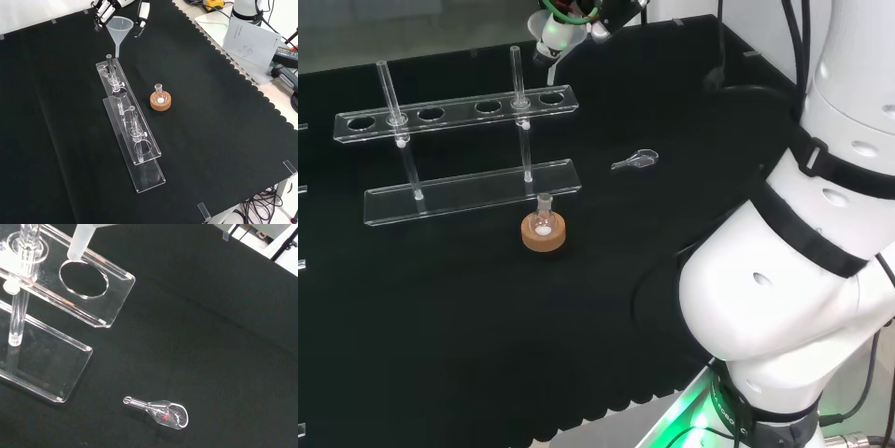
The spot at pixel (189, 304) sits 607 mm from the camera.
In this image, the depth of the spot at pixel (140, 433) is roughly 418 mm.
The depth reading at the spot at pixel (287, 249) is 1114 mm.
